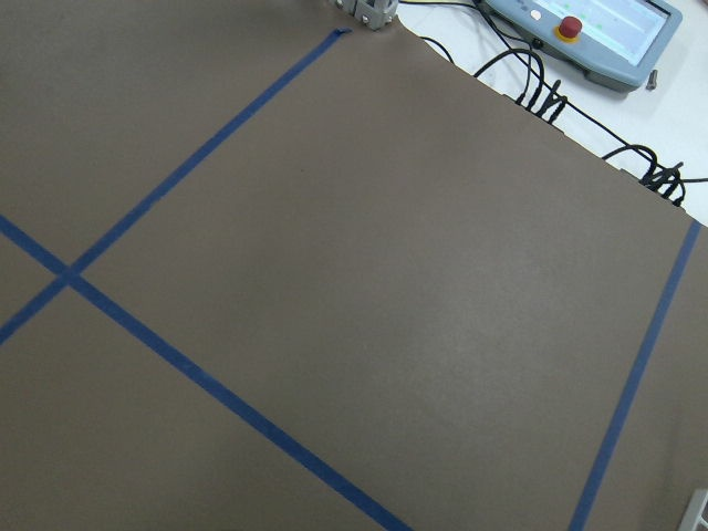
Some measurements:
Is distance camera to the surface at (188, 447) smaller than 17 cm? Reply YES or NO.
NO

How far is the surface at (384, 152) from where the picture was taken in cm?
Approximately 46.8 cm.

The surface at (486, 339) is how far from the surface at (384, 152) in cm?
They're about 19.0 cm apart.

From the camera's point of view, which is nearer: the surface at (558, 44) or the surface at (101, 75)?
Looks like the surface at (101, 75).

Determine whether the surface at (486, 339) or the surface at (280, 439) is closer to the camera.
Looks like the surface at (280, 439).

Where along the depth axis is the surface at (32, 158), counting from the camera in cm?
It's 40.0 cm away.

I'd like to know the distance between the surface at (32, 158) and the surface at (280, 439). (in cm)
~29.0 cm

